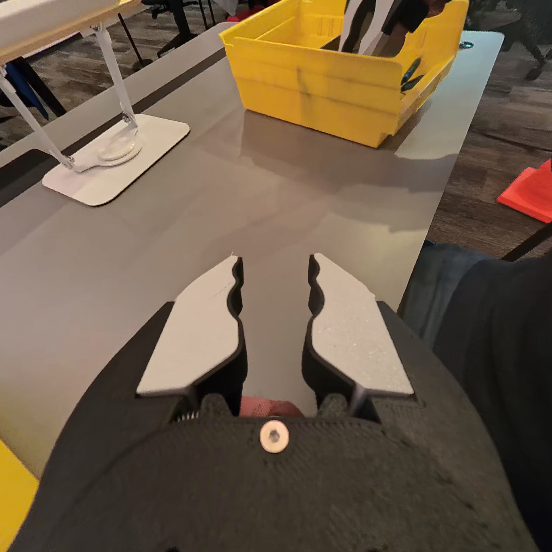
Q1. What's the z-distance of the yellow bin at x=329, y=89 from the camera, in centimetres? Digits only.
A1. 31.3

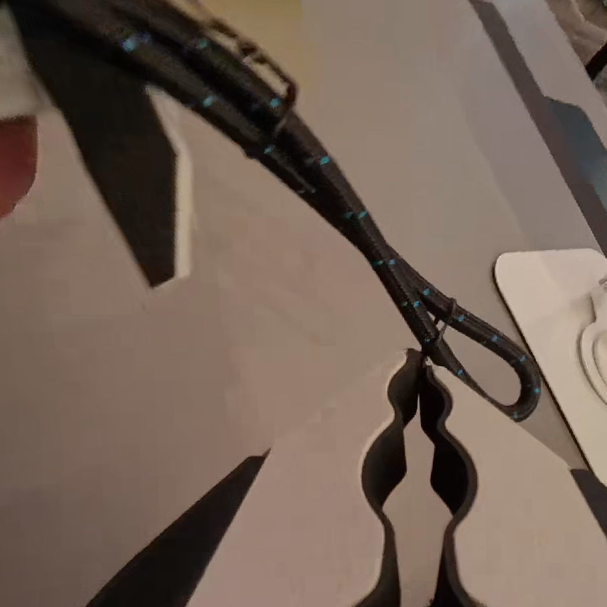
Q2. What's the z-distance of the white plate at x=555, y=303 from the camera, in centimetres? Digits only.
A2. 38.3

